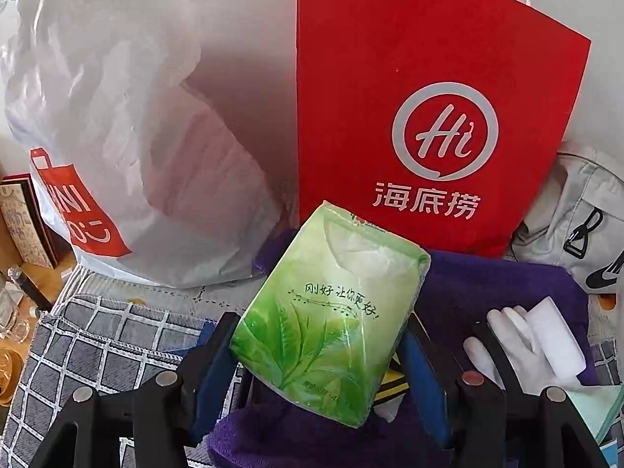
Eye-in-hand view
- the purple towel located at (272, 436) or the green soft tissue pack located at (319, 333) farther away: purple towel
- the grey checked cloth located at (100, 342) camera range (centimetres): 22.3
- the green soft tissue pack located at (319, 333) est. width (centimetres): 5.3
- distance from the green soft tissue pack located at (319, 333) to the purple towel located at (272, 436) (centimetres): 14.7
